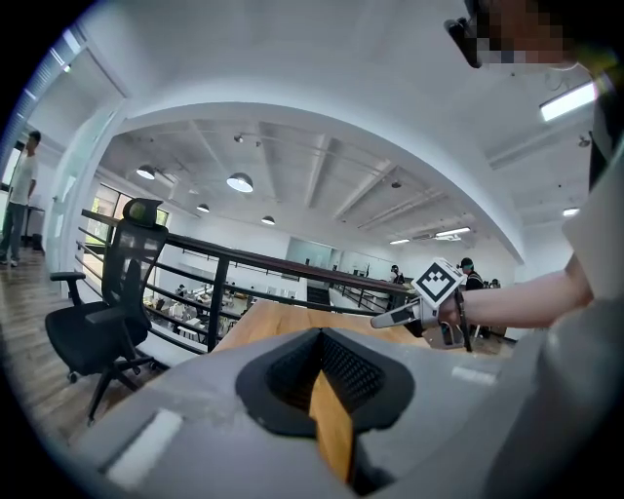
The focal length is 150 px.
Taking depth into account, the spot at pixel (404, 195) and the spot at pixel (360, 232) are 2.8 metres apart.
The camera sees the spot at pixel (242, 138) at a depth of 2.2 metres.
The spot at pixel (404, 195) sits 3.8 metres from the camera.
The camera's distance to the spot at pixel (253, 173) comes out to 4.4 metres.
